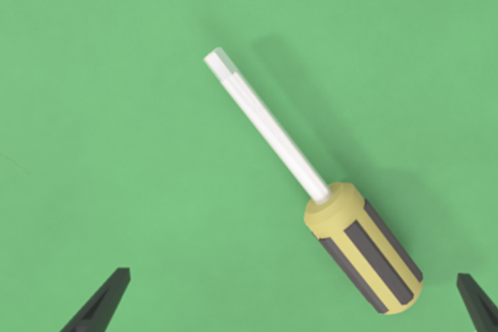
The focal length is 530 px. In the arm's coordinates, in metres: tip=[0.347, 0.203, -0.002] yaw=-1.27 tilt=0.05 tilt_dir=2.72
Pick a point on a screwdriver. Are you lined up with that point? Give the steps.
Screwdriver: pixel (333, 208)
Going straight down, the gripper lands at: (300, 184)
Gap right in the image ≈ 0.013 m
Gap up in the image ≈ -0.005 m
Image right, in the arm's axes = (cos(yaw), sin(yaw)) = (cos(-1.27), sin(-1.27)) = (0.296, -0.955)
Image up, in the arm's axes = (-sin(yaw), cos(yaw)) = (0.955, 0.296)
Move = gap right × image right + gap up × image up = 0.013 × (0.296, -0.955) + (-0.005) × (0.955, 0.296) = (-0.001, -0.014) m
Goal = tip + move = (0.347, 0.203) + (-0.001, -0.014) = (0.346, 0.189) m
Distance to move = √((-0.001)² + (-0.014)²) = 0.014 m
Lined up (within 0.02 m)? 0.014 < 0.02, so yes
